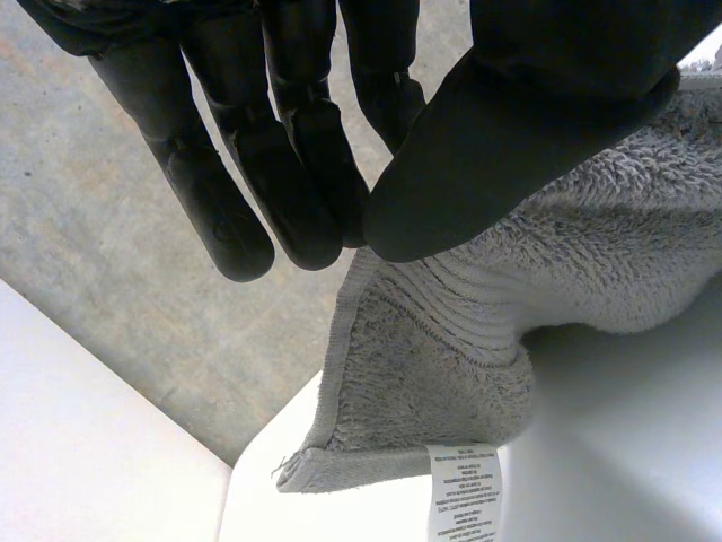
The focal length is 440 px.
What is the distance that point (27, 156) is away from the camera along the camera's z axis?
1.865 feet

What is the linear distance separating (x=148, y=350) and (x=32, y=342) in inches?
5.38

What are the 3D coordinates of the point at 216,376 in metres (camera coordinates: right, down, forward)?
(-0.214, 0.149, 0.646)

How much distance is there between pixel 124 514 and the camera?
1.458 ft

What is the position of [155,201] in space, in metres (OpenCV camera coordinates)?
(-0.283, -0.100, 0.602)

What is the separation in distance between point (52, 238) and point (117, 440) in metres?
0.282

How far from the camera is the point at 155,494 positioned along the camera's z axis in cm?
49.4

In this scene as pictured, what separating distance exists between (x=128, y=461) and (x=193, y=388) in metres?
0.149

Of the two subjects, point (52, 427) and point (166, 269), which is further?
point (166, 269)

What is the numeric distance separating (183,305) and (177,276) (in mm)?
42

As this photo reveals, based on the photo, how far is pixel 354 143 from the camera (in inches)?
25.34

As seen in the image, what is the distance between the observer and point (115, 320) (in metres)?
0.612

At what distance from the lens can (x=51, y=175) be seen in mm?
576

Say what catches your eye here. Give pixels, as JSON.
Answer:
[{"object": "white label", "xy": [461, 490]}, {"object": "towel", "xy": [587, 260]}]

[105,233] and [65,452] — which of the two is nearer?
[65,452]

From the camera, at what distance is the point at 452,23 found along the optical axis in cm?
64.8

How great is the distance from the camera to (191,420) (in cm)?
64.8
